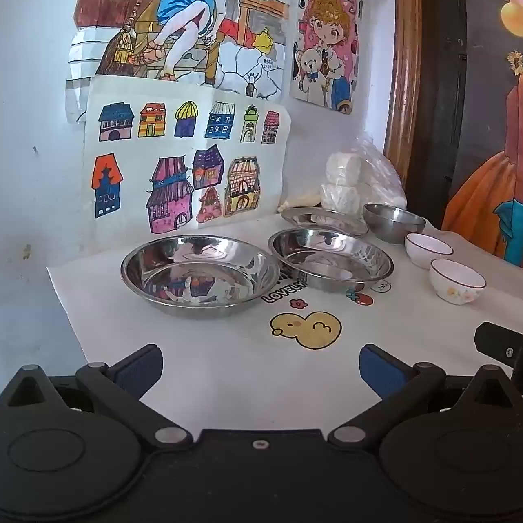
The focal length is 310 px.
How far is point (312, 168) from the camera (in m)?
0.637
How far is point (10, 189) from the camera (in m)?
0.248
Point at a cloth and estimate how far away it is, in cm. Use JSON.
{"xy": [229, 374], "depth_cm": 21.8}
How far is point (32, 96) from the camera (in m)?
0.220
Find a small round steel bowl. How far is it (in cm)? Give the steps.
Location: (192, 277)
Edge pixels: (121, 276), (279, 276)
Size in the image = 279 - 121 = 158 px
Actual size ≈ 15.5 cm
Distance from the camera = focal length * actual size / size in the image = 310 * 15.5 / 158 = 30.4 cm
